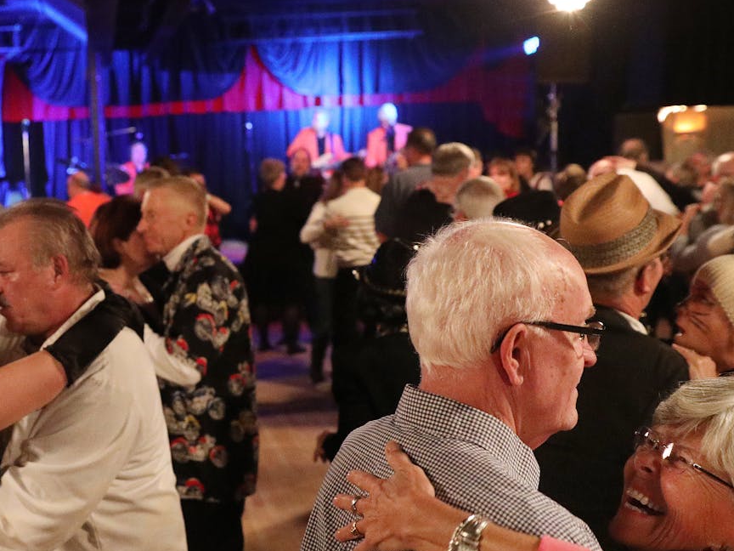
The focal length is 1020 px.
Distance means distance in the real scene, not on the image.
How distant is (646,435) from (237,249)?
11839mm

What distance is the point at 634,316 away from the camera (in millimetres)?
2070

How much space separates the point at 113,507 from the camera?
199cm

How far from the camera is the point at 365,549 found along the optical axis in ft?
3.49

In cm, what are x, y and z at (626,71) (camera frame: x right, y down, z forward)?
(266, -208, 1064)

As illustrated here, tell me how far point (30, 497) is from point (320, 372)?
5.56 metres

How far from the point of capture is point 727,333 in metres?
2.28

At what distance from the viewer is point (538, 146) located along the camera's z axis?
12.5 meters

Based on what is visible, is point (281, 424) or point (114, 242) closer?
point (114, 242)

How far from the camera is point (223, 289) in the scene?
3.01 m

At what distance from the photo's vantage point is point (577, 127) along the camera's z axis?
462 inches

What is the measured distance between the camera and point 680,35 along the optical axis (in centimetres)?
952

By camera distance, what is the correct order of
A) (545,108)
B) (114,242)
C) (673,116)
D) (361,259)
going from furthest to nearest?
1. (545,108)
2. (673,116)
3. (361,259)
4. (114,242)

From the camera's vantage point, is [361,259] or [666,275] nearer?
[666,275]

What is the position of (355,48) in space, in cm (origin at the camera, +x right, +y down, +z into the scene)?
(-17, -323, 1478)

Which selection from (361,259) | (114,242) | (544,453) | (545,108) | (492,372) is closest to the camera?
(492,372)

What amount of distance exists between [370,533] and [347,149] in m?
14.0

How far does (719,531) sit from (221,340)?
1.91 metres

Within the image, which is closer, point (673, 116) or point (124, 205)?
point (124, 205)

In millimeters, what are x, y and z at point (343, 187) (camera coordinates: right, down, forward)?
(-166, -620, 7270)

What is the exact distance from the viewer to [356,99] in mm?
14890

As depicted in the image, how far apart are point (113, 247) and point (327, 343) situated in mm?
4173

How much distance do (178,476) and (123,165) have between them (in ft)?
39.1
